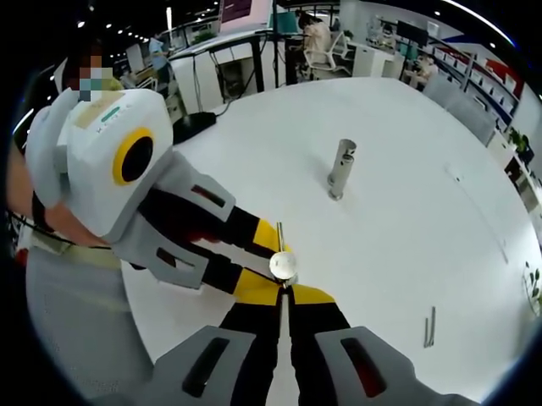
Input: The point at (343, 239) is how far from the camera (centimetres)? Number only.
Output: 18.6
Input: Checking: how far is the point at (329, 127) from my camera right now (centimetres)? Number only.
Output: 30.2
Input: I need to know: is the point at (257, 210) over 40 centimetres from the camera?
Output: No
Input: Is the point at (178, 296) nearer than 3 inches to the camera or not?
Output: No
